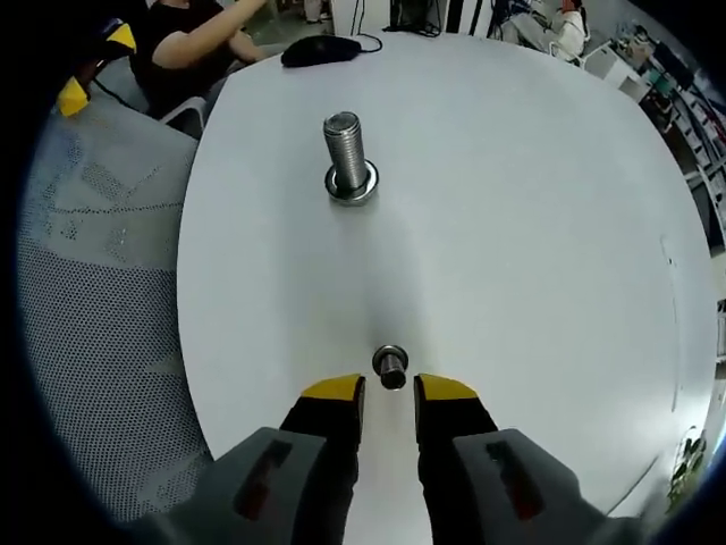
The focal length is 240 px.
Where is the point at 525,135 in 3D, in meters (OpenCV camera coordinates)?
(0.164, -0.147, 0.191)

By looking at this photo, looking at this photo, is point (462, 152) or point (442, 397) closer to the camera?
point (442, 397)

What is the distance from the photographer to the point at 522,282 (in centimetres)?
15.5

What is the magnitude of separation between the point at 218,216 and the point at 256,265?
0.226 feet

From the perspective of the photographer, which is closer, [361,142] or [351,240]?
[361,142]

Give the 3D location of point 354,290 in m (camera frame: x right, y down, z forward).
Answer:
(-0.014, 0.013, 0.157)

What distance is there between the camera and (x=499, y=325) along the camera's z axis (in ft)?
0.49

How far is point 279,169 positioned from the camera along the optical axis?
0.18m

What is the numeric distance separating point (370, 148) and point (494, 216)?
0.12 m

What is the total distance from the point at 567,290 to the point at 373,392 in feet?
0.58

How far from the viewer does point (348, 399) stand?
86 mm

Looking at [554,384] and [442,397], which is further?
[554,384]

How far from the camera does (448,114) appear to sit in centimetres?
19.6

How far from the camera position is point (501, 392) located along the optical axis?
0.449 ft

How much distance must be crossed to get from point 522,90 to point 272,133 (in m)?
0.34

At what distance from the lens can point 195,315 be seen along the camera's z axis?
0.509ft

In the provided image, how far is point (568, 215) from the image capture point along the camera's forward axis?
0.17 m

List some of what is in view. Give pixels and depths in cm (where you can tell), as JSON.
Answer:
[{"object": "mouse", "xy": [323, 48]}, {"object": "steel threaded stud", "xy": [346, 153], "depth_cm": 12.1}, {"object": "white table", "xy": [533, 227], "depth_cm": 16.5}, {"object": "mesh chair", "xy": [91, 284]}, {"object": "small metal bolt", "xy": [390, 366], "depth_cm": 11.7}]
